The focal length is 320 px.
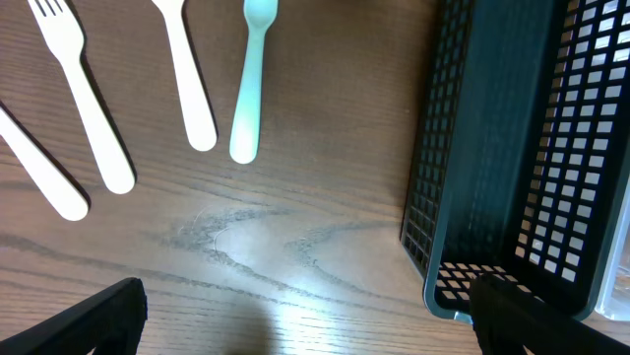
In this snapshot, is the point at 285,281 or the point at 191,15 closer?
the point at 191,15

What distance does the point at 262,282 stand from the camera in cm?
28.5

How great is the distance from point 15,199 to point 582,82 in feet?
1.478

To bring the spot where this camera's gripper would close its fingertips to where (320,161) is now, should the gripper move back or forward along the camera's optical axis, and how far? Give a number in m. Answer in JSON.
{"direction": "forward", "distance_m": 0.179}

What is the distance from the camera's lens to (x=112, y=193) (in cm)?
25.9

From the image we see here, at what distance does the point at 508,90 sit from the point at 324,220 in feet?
0.654

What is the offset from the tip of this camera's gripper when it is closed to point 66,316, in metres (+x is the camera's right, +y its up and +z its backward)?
(-0.053, 0.004, 0.027)

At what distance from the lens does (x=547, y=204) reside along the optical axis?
26.0 cm

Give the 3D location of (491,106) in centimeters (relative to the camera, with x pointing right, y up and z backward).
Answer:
(15.4, 6.4, -28.1)

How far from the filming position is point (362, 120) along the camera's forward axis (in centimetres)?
27.3

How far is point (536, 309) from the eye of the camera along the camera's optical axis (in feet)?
0.234

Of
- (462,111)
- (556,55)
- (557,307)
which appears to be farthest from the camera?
(556,55)

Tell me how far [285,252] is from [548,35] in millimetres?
297

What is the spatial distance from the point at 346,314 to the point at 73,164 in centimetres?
26.5

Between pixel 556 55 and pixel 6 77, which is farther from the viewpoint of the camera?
pixel 556 55

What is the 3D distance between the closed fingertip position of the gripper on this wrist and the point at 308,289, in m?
0.207

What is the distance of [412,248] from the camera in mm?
257

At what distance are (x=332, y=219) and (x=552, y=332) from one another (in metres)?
0.222

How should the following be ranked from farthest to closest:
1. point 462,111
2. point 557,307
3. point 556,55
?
point 556,55 > point 557,307 > point 462,111

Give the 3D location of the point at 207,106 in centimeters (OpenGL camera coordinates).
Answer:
(-8.8, 5.7, -25.4)

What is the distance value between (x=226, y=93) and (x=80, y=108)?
112mm

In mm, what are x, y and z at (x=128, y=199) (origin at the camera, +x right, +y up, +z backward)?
(-156, -18, -261)

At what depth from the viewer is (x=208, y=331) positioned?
0.940 ft

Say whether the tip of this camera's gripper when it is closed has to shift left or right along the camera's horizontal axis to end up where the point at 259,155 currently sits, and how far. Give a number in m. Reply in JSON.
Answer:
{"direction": "left", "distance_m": 0.048}

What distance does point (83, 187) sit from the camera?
0.838 feet

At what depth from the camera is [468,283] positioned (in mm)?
249

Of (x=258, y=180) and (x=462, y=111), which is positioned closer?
(x=462, y=111)
